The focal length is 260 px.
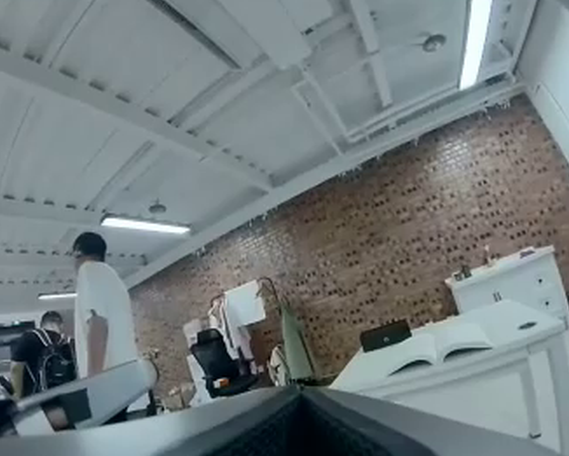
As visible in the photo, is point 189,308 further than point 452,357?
Yes

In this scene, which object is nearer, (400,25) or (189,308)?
(400,25)

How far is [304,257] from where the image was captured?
10.828 ft

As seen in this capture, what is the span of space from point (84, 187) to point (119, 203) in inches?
22.18

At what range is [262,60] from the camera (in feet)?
6.273

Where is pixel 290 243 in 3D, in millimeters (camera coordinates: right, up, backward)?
(78, -202, -3424)

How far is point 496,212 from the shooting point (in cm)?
230.4

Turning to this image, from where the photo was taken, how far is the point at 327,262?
10.330 feet

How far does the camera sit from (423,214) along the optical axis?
2683mm

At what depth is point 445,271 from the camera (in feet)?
8.139

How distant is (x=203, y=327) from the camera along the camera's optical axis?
12.178ft

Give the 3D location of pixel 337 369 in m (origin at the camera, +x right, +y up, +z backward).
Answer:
(0.640, -1.725, -2.894)

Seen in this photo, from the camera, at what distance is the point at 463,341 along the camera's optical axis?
0.633 meters

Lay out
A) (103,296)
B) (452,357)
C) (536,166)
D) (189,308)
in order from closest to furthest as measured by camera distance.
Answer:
(452,357), (103,296), (536,166), (189,308)

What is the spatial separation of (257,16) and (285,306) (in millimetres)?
2651

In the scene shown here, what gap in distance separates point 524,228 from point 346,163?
2.141 m

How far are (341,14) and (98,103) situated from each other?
1840mm

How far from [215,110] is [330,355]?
2.953 metres

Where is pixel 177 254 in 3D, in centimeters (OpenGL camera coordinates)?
(-186.6, -42.9, -442.5)

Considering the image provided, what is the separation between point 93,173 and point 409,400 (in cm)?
313.3

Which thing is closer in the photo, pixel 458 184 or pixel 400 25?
pixel 400 25

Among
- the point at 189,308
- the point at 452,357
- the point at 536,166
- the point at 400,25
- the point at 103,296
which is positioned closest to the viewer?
the point at 452,357

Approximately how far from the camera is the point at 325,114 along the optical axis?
2742 mm
